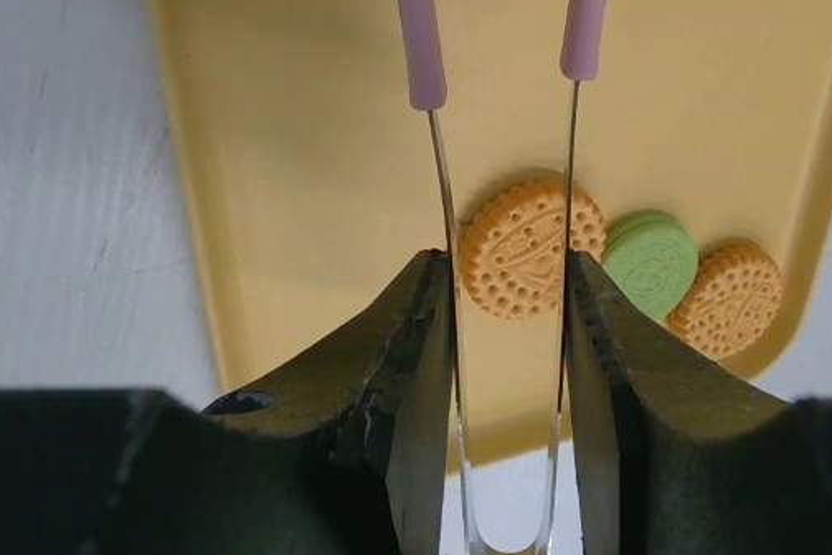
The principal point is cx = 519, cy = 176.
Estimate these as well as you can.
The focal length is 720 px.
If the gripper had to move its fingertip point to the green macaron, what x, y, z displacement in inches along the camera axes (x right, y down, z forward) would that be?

(1.9, 0.3, 3.9)

